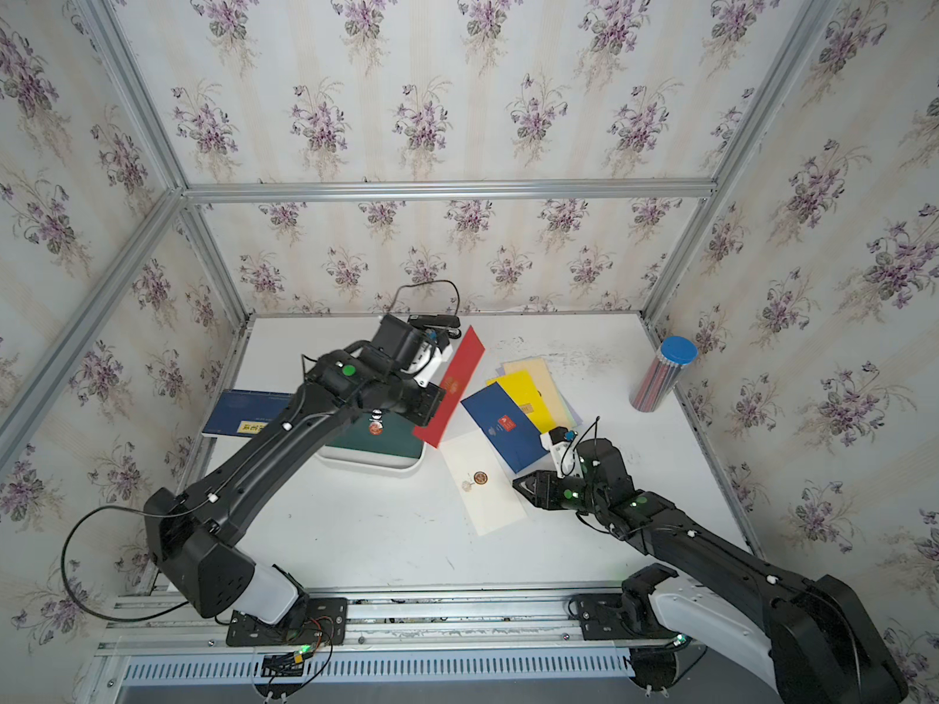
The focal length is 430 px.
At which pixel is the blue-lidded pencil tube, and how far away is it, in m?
(654, 383), 0.953 m
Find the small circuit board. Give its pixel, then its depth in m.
(281, 662), 0.717 m
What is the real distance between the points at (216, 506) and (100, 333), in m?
0.474
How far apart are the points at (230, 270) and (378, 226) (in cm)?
42.1
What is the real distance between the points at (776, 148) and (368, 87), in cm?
80.8
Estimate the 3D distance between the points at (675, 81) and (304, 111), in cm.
73.1
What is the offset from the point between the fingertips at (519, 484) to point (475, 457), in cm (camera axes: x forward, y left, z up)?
10.1, 7.8, 2.8
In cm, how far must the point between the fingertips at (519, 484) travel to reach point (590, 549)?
18.1
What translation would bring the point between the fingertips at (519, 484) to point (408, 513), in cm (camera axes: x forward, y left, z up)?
2.2, 22.1, -6.5
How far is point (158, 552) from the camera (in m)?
0.438
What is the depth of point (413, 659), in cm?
71.5
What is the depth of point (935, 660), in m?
0.582
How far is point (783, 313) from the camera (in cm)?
83.2
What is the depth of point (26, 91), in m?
0.615
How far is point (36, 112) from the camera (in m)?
0.628
